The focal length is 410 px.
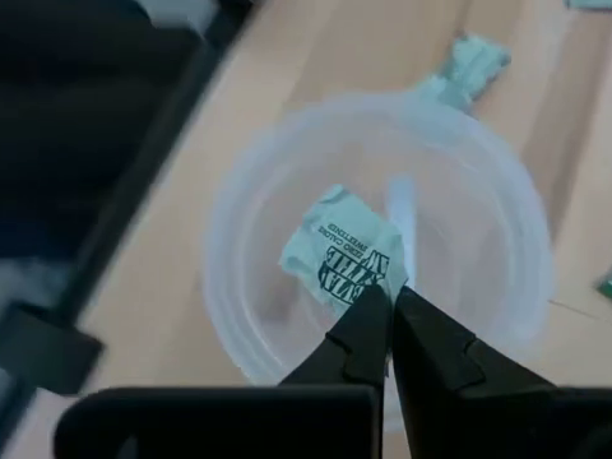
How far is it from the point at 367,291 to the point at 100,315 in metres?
0.15

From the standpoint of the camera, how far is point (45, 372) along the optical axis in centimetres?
18.9

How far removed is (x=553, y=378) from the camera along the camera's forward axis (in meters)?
0.15

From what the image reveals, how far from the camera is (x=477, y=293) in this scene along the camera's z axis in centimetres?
16.2

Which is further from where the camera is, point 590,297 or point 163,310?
point 163,310

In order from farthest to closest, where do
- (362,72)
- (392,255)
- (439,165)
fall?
(362,72) > (439,165) > (392,255)

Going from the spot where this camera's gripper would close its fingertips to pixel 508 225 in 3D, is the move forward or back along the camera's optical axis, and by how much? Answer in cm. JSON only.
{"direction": "forward", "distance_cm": 5.7}

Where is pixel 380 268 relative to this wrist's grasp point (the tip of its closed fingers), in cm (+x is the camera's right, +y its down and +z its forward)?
(0.0, -0.8, 0.6)

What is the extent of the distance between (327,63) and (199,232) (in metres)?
0.11

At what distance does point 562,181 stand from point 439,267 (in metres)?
0.07

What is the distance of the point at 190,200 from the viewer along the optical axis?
0.678 feet

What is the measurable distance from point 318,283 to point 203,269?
0.09 meters

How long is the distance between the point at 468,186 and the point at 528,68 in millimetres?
70

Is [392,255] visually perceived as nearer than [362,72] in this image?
Yes

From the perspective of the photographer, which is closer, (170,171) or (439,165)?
(439,165)

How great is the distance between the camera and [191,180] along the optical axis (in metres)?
0.21

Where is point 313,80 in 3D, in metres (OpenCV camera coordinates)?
(0.004, -0.076, 0.213)

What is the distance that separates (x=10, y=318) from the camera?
0.665ft

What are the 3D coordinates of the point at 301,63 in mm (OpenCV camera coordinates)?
(-2, -87, 218)

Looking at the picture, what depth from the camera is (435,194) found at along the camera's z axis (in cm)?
17.8

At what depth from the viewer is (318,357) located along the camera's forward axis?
0.07 metres

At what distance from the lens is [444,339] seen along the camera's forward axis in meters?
0.07

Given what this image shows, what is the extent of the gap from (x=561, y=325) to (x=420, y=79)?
129 mm

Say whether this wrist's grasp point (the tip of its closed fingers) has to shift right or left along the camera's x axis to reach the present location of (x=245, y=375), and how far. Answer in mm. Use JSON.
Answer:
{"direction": "left", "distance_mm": 46}

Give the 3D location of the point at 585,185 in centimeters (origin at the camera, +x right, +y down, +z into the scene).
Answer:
(12.0, -1.9, 16.5)

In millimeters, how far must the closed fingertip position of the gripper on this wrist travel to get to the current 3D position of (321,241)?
26

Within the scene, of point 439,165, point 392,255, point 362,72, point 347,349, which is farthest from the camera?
point 362,72
